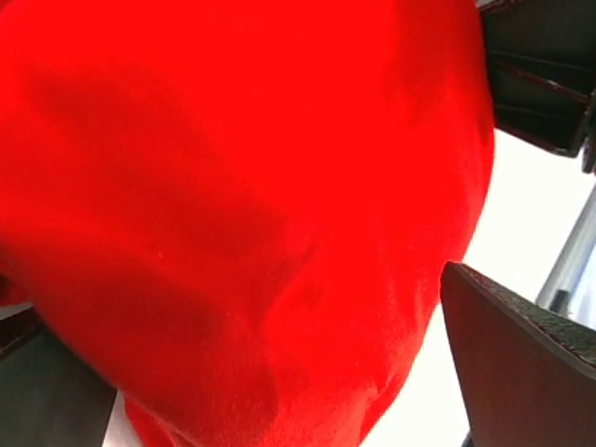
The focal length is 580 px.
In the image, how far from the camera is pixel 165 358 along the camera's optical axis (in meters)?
0.122

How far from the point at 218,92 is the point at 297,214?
0.136 feet

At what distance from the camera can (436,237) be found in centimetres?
21.3

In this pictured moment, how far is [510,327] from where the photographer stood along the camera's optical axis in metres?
0.106

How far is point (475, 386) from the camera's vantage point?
126 millimetres

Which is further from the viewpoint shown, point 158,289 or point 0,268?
point 158,289

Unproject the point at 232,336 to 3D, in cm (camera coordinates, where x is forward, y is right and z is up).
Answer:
(13.5, -1.5, -2.6)

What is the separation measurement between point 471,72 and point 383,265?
8.2 cm

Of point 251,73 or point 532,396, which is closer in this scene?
point 532,396

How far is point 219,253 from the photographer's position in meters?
0.134

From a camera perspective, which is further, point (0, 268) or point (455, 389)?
point (455, 389)

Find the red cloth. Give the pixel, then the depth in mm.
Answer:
[199,142], 126 mm

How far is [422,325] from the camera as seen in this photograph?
0.697 feet

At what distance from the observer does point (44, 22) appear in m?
0.099

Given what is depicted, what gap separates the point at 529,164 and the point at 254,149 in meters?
0.346

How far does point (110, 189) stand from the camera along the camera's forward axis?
11.2 cm

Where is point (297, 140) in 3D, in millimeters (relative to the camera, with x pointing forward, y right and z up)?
(153, 0, 22)
